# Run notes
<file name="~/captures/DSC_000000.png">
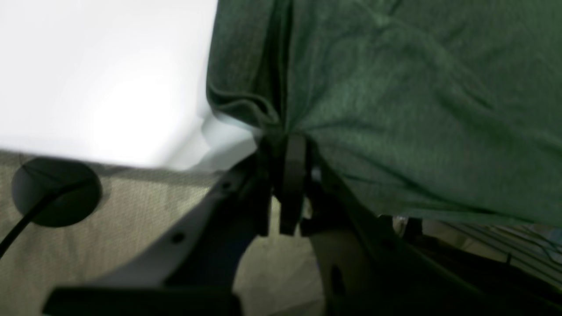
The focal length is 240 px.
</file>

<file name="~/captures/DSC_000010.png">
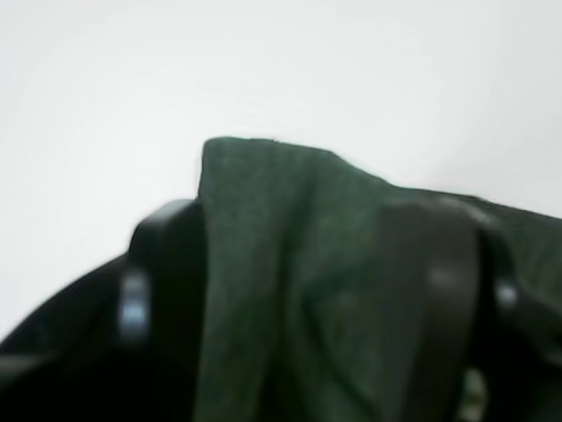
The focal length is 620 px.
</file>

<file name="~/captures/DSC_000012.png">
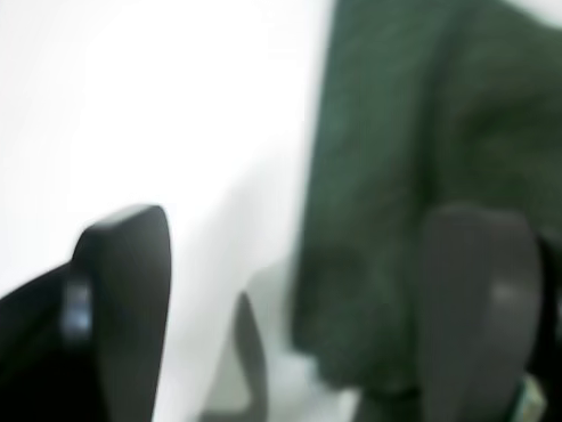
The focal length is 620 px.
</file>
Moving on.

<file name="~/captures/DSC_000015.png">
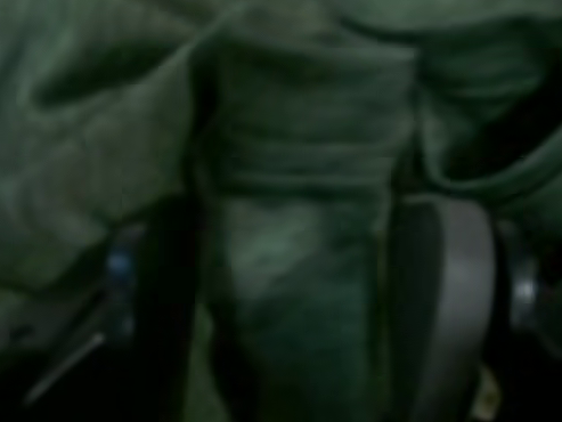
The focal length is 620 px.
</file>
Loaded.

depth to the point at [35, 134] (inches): 4
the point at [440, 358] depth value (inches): 3
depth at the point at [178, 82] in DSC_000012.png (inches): 7
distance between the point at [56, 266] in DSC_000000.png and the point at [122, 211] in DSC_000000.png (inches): 10
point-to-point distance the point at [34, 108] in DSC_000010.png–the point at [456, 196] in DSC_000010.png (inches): 5
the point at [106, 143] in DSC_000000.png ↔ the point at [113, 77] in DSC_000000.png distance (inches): 1
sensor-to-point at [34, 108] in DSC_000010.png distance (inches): 8
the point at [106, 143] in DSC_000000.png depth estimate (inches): 4
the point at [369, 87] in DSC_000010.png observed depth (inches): 7
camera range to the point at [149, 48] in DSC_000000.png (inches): 4
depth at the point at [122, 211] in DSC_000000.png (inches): 27
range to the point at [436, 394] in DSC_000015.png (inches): 3
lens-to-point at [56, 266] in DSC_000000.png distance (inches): 26
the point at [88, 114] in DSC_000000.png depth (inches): 4
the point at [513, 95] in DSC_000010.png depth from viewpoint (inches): 7
